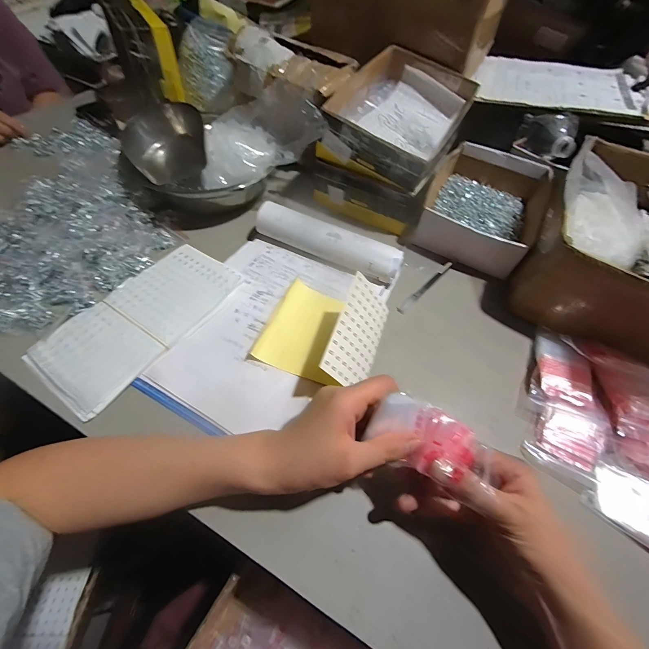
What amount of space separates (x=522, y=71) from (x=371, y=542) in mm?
908

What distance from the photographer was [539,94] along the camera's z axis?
60.1 centimetres

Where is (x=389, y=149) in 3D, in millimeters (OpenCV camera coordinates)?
(91, -246, 439)

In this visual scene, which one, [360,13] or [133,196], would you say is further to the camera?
[360,13]

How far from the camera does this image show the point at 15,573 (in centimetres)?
21.2

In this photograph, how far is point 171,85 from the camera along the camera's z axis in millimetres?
596

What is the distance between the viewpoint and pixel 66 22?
857 millimetres

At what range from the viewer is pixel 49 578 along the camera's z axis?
47.4 centimetres

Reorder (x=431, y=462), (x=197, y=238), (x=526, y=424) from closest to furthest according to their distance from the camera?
(x=431, y=462) < (x=526, y=424) < (x=197, y=238)

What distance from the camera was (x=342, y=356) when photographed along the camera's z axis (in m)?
0.33

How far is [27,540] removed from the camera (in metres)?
0.23

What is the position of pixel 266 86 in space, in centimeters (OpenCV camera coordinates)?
(-9.7, -39.9, 52.2)

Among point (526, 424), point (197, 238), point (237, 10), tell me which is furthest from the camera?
point (237, 10)

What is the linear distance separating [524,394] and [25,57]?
1.28 metres

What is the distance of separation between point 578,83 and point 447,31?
324mm

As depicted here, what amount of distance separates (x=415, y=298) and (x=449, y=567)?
0.31m

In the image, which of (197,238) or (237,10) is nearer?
(197,238)

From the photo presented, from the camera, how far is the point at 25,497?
241 mm

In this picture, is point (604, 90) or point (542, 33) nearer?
point (604, 90)

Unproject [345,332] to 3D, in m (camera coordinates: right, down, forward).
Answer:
(0.023, 0.009, 0.330)

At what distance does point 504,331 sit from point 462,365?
0.08 metres

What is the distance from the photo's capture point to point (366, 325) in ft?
1.18

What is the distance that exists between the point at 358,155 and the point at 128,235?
1.182ft
